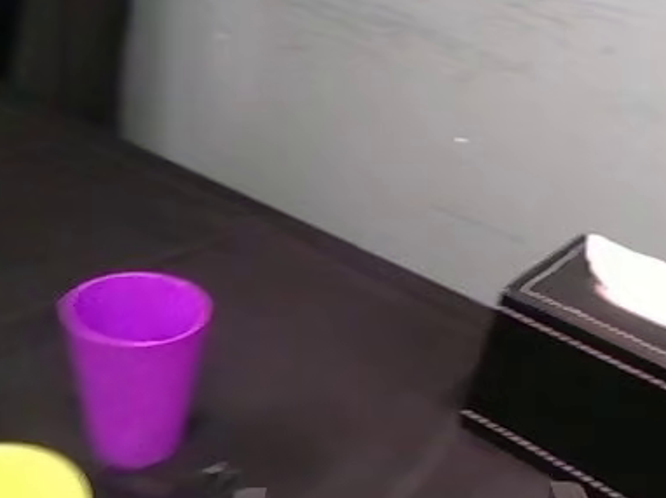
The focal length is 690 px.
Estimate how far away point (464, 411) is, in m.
0.410
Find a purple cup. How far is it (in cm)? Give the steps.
Location: (135, 326)
Edge pixels: (126, 273), (170, 453)
Size in pixels = √((170 - 126)² + (453 - 273)²) = 185 px
Actual size ≈ 9.3 cm
Depth = focal length × actual size / size in pixels = 690 × 9.3 / 185 = 34.7 cm
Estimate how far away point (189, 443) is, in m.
0.362
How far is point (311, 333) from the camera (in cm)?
47.3
